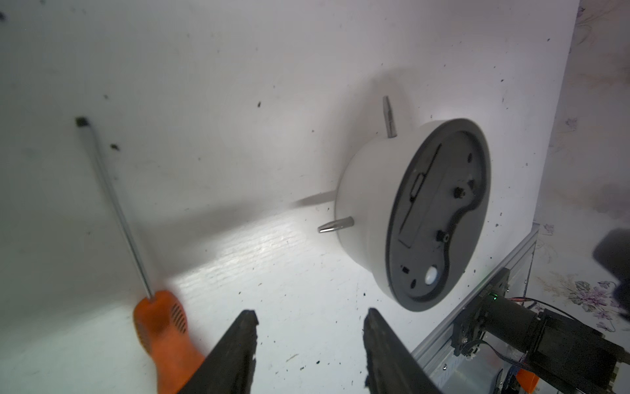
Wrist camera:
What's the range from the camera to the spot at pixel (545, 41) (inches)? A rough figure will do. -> 13 in
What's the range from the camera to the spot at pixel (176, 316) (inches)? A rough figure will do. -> 4 in
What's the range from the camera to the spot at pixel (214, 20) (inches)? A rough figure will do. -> 4 in
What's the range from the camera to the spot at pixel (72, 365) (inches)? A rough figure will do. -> 4 in
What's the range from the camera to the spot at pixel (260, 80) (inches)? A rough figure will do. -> 4 in
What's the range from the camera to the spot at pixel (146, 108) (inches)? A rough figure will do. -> 4 in
